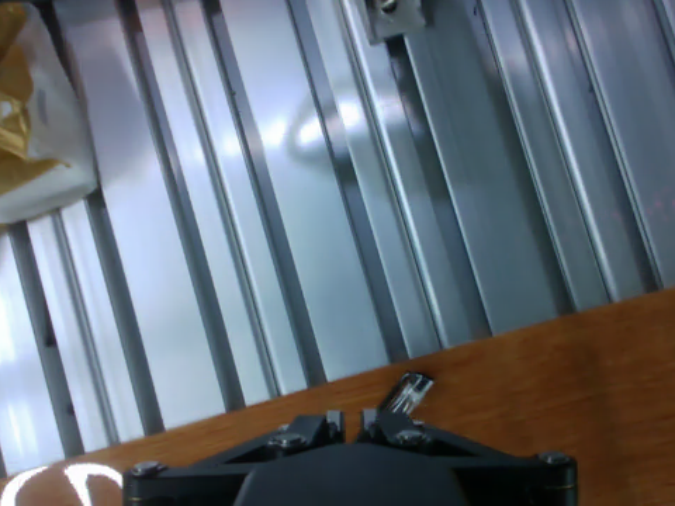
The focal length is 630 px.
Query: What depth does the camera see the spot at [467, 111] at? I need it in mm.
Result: roughly 295 mm
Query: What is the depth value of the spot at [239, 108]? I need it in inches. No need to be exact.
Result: roughly 12 in
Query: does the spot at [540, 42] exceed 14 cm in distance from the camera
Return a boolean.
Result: true
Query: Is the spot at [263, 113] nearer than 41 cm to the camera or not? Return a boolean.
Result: true
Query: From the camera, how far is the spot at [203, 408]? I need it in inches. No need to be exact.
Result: roughly 12 in
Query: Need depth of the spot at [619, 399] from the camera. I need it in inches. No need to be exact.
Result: roughly 11 in
